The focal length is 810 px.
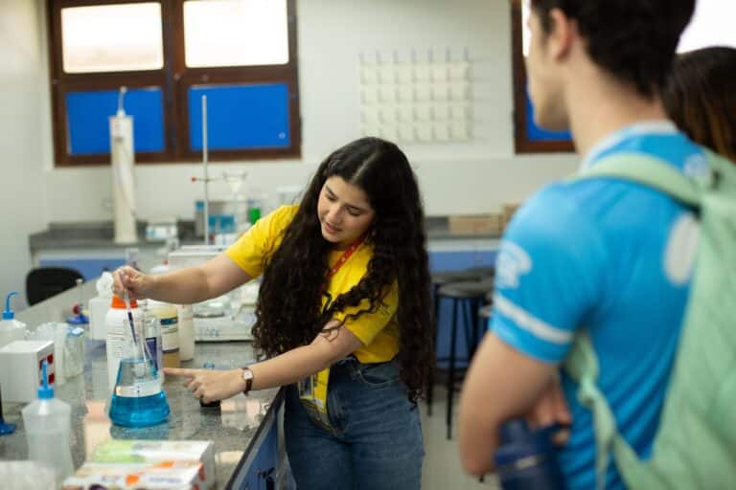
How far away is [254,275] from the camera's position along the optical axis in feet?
6.79

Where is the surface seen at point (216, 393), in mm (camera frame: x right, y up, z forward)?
(-324, -317, 1734)

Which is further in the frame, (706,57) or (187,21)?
(187,21)

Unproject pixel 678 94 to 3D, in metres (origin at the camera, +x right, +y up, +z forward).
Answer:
(0.53, 0.26, 1.38)

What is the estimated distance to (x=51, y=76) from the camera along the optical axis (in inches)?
211

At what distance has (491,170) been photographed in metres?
5.15

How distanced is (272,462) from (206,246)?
0.89 metres

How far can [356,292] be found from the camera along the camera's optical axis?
183 centimetres

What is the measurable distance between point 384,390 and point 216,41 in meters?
3.85

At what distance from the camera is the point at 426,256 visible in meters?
1.98

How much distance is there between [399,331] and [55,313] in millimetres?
1421

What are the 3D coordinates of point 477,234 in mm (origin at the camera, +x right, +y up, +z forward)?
(668, 61, 4957)

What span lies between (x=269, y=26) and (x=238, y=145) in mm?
789

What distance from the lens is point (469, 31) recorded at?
510cm

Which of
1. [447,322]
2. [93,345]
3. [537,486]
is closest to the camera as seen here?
[537,486]

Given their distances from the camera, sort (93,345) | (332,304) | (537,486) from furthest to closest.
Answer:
(93,345), (332,304), (537,486)

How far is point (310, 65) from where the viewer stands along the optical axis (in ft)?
17.0

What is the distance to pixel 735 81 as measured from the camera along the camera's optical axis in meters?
1.37

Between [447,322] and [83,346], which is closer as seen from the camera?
[83,346]

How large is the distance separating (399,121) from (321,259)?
3329mm

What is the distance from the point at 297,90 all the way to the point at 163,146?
0.96m

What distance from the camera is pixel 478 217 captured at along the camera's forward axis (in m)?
5.00

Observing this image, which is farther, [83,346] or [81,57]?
[81,57]
